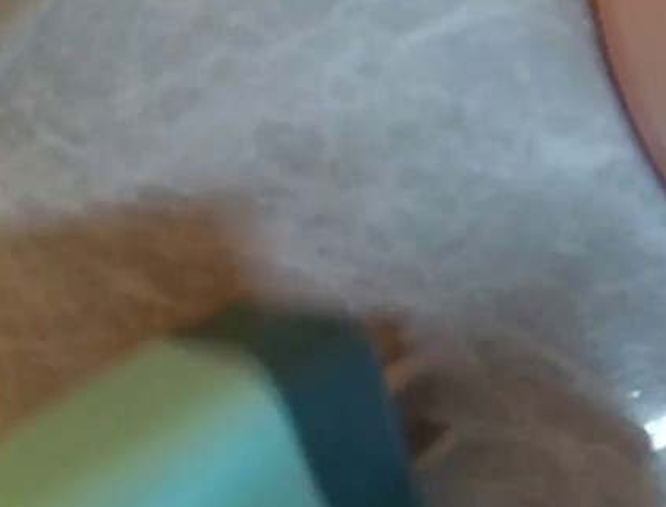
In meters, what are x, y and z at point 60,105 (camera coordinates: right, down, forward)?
(-0.037, -0.021, 0.083)

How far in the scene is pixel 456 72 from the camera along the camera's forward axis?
8.5 cm

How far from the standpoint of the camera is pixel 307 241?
86 millimetres

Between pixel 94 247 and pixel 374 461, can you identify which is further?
pixel 94 247

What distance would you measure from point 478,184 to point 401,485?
41mm

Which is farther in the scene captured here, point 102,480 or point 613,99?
point 613,99

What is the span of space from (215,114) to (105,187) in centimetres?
1.7

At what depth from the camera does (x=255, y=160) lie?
0.085 meters

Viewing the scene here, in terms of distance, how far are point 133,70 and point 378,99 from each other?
0.033 m

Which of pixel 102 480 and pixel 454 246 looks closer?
pixel 102 480

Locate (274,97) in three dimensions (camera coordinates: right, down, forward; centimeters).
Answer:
(-0.8, -2.0, 8.4)

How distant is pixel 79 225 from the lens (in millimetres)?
85

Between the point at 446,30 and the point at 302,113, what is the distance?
2.2cm

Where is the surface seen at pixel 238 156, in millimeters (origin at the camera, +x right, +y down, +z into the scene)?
(-12, -13, 85)

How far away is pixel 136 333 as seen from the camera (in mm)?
86

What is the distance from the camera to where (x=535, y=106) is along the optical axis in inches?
3.38

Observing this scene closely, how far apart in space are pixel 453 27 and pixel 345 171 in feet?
0.079

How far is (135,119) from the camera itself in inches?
3.30

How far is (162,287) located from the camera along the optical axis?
86mm

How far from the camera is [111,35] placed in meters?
0.083

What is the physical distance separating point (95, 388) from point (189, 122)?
0.121 ft
